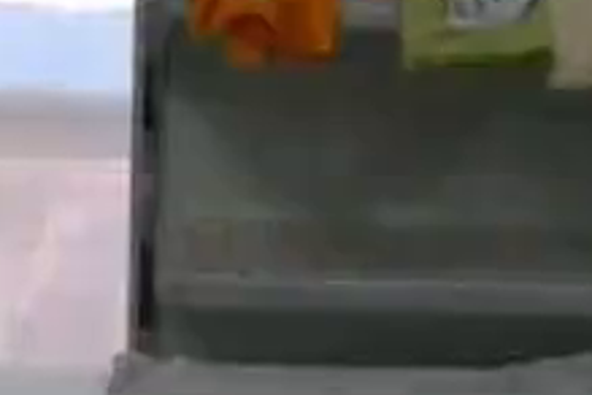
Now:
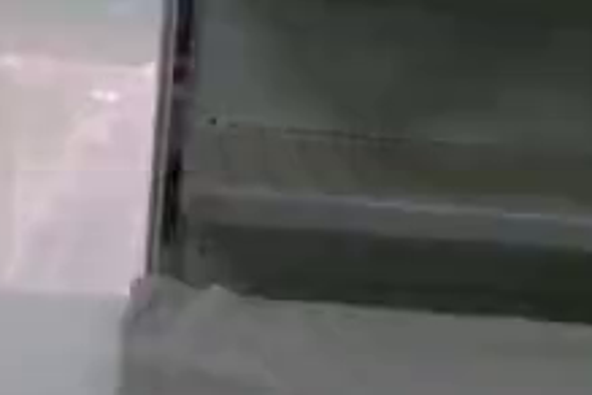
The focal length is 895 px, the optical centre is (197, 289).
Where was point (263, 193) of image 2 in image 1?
[227, 280]
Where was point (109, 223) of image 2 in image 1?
[92, 314]
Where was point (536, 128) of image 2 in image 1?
[471, 207]
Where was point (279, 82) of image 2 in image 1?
[239, 179]
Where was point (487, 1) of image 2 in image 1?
[417, 99]
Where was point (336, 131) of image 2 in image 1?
[292, 220]
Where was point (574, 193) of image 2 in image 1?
[503, 264]
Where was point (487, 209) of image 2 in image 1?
[425, 283]
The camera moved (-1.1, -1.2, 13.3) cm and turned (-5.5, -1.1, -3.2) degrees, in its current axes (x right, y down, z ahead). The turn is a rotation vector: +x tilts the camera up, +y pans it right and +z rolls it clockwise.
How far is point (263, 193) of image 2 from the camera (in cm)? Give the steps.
Same point in image 1: (227, 280)
Lens distortion: small
With the camera's turn undone = (227, 280) rotated by (5.5, 1.1, 3.2) degrees = (247, 196)
Parallax in x = 247 - 263 = -16 px
Pixels from centre = 247 - 197 = 50 px
Depth = (focal length * move right - pixels from centre * move ahead) / parallax = (895 * (-1.1) - 50 * 13.3) / (-16) = (-984.5 - 665) / (-16) = -1649.5 / (-16) = 103.1 cm
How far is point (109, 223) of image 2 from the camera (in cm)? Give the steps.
Same point in image 1: (92, 314)
Lens distortion: small
With the camera's turn undone = (92, 314) rotated by (5.5, 1.1, 3.2) degrees = (110, 223)
Parallax in x = 110 - 109 = 1 px, too small to triangulate
Depth ≈ 162.5 cm
